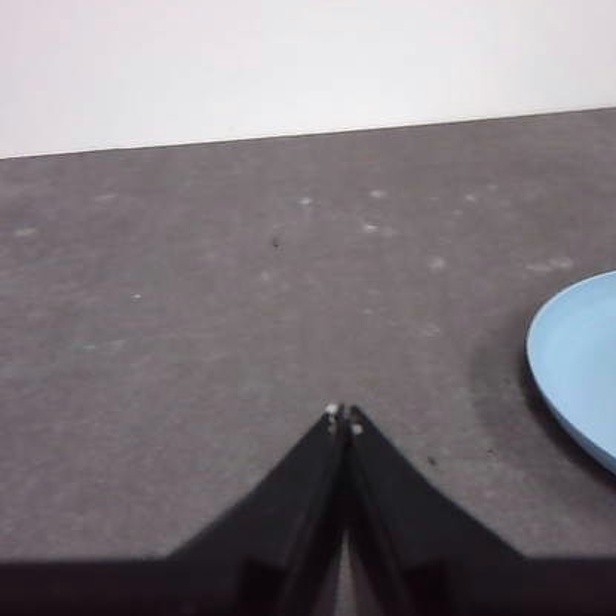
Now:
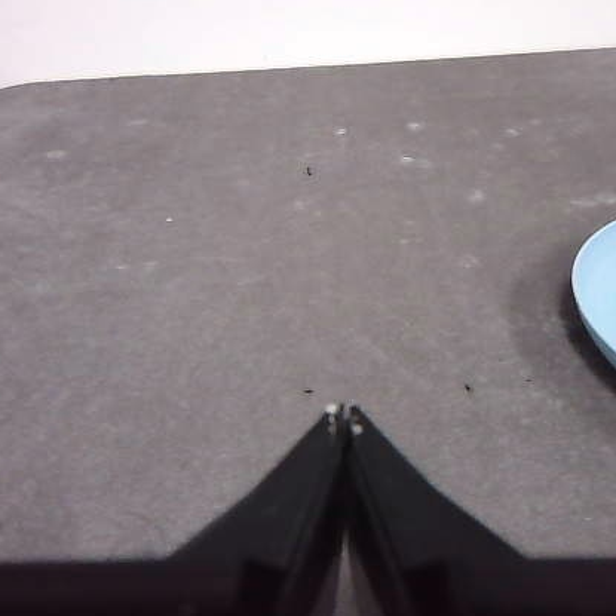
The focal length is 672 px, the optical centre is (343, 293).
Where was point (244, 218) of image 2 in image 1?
[211, 293]
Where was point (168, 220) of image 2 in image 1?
[136, 297]
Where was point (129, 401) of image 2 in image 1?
[96, 488]
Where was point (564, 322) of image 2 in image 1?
[523, 391]
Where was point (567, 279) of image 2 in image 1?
[524, 346]
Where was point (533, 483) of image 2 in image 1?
hidden
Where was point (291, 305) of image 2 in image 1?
[258, 380]
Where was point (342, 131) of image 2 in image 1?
[307, 201]
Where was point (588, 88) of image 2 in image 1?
[542, 152]
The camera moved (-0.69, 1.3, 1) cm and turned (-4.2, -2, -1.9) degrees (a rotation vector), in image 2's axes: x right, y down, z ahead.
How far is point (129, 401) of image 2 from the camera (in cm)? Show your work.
In image 1: (96, 488)
Lens distortion: small
Without the rotation = (96, 488) rotated by (4.2, 2, 1.9) degrees = (121, 426)
Parallax in y = 426 - 401 = 25 px
Pixels from centre = 426 - 293 = 133 px
Depth = (focal length * move down - pixels from centre * move ahead) / parallax = (672 * 1.3 - 133 * 1) / 25 = (873.6 - 133) / 25 = 740.6 / 25 = 29.6 cm
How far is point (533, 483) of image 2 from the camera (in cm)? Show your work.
In image 1: hidden, so can't triangulate
Estimated depth: about 25.7 cm
